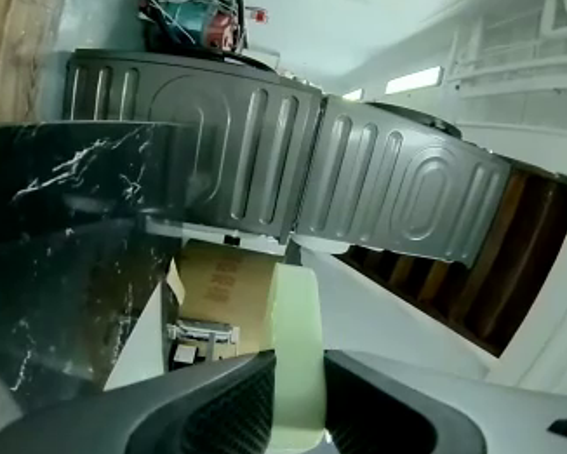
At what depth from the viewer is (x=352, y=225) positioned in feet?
3.108

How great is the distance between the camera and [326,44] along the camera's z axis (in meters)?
3.660

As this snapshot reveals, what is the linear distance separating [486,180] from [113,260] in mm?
1248

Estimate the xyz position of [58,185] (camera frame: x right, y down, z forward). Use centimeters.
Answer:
(-16.4, -3.0, 15.8)

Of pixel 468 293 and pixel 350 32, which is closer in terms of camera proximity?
pixel 468 293

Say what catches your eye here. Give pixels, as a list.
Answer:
- pale green basket (296, 341)

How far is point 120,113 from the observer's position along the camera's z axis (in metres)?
0.747

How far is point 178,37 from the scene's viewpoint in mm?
1095

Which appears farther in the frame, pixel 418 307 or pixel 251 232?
pixel 418 307

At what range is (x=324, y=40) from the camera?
3559 mm

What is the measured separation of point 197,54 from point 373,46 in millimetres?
3651

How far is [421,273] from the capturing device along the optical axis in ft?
6.453

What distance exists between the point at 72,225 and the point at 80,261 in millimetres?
39

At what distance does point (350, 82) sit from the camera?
14.873 feet

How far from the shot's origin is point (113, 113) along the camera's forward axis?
75.0cm

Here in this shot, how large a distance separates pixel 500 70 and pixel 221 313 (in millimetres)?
2606

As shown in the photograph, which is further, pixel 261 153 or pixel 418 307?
pixel 418 307

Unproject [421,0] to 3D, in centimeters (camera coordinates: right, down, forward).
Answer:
(133.2, -224.0, 191.4)
